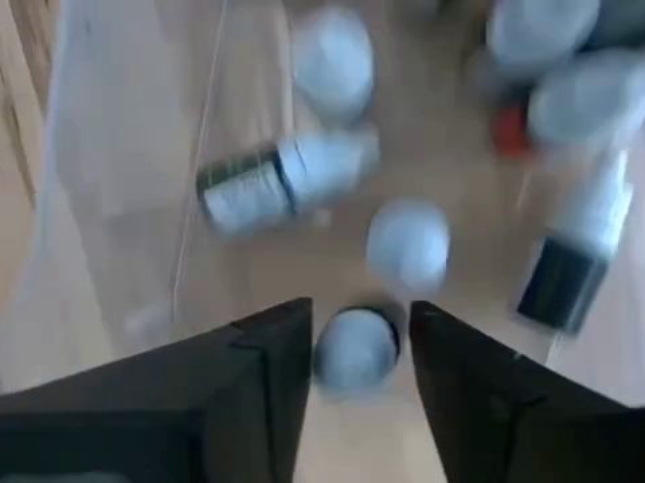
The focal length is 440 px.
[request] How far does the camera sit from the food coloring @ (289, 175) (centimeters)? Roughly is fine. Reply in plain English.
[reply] Around 11 cm.
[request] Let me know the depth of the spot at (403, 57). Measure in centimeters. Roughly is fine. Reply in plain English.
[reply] I'd say 12 cm.
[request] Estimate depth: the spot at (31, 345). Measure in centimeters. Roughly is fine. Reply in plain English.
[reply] That's 14 cm.
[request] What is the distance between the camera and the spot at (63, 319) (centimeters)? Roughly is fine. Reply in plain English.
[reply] About 14 cm.
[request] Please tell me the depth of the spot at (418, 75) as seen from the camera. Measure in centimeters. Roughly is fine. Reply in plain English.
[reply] Somewhere near 12 cm.
